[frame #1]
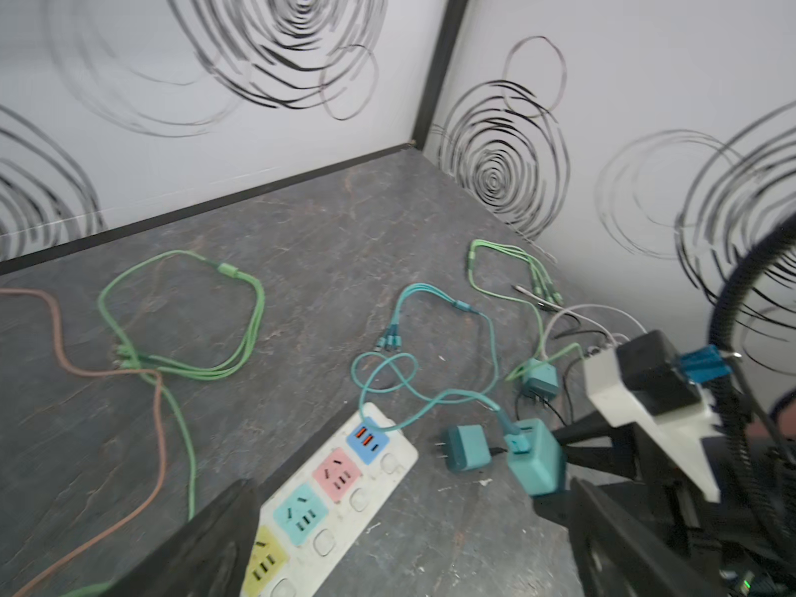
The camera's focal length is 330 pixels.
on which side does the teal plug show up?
right
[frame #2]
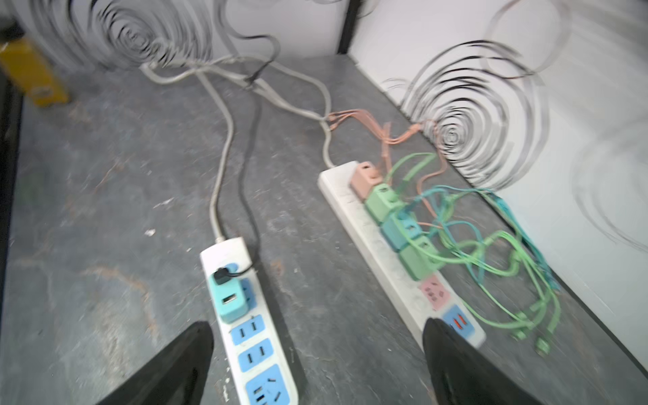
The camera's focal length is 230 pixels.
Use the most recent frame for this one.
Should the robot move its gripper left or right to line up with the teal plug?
left
